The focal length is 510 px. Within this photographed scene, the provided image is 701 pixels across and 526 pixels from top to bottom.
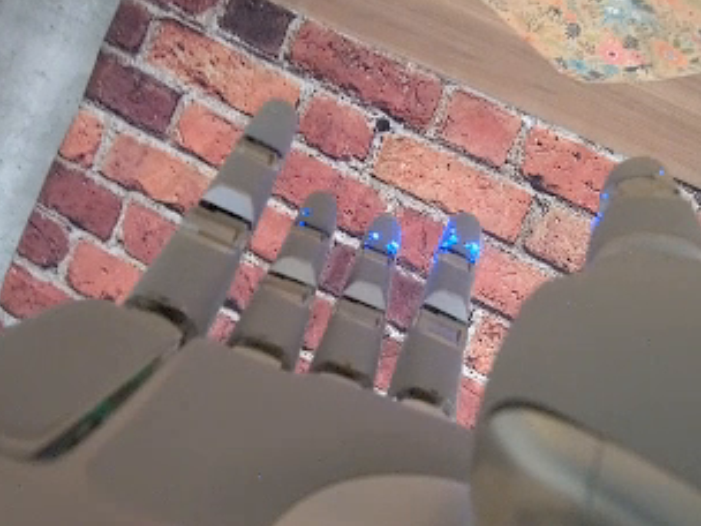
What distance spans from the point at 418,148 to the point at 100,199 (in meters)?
0.398

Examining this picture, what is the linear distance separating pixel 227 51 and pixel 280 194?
17.5cm

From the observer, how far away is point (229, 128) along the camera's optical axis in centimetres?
63.1

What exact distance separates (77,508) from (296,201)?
57.1 centimetres

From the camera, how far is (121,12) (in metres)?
0.649

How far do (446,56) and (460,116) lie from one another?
81 mm

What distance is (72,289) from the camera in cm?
67.2

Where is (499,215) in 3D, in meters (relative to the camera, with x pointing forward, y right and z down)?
(0.581, 0.173, -0.051)

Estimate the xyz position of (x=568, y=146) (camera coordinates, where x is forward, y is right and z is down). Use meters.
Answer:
(0.565, 0.249, -0.123)

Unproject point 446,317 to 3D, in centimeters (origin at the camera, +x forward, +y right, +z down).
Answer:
(13.8, 2.6, 1.4)

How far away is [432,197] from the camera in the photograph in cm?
59.4

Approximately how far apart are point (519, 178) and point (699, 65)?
0.327 metres

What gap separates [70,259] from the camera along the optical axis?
66.9 cm

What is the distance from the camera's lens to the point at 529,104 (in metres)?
0.546

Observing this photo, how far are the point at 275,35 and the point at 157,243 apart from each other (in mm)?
275

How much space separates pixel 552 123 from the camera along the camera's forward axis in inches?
22.14

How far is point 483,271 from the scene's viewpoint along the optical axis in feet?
1.919

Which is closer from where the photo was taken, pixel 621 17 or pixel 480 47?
pixel 621 17

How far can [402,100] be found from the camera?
59.9cm
